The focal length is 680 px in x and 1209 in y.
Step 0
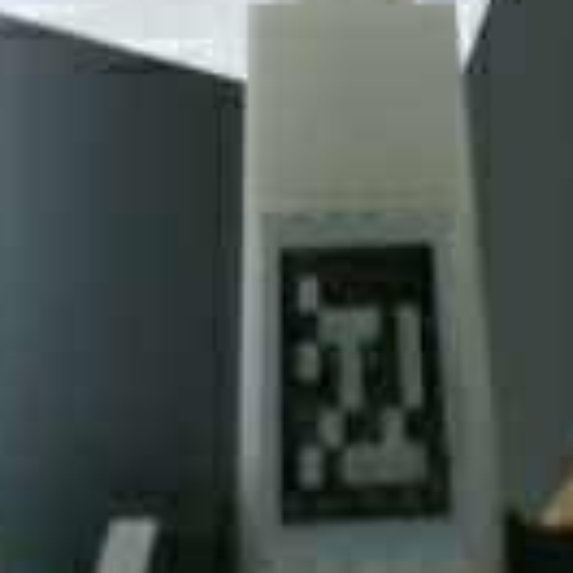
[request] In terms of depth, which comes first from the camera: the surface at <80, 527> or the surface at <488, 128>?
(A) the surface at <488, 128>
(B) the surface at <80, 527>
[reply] A
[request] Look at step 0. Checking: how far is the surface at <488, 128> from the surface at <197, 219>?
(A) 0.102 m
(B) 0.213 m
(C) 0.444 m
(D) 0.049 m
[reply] A
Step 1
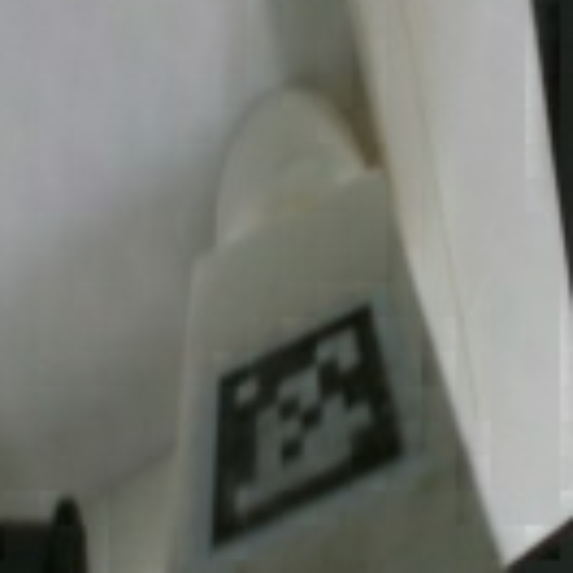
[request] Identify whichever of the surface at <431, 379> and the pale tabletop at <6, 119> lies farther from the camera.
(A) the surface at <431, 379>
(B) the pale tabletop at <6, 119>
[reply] B
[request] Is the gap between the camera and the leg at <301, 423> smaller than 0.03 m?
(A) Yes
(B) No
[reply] B
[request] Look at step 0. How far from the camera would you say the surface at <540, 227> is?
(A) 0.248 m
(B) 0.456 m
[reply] A
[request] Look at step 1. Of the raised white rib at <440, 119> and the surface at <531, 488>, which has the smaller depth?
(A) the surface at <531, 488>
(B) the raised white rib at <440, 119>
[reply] B
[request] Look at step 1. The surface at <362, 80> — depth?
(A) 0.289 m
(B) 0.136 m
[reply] B
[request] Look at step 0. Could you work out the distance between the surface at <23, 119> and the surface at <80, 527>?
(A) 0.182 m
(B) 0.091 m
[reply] A
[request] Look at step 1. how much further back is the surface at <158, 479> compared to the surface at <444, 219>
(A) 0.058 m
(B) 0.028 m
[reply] B
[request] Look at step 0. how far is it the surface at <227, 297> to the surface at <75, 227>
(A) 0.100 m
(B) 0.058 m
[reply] B
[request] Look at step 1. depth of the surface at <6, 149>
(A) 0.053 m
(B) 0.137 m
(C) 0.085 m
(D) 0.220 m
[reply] B
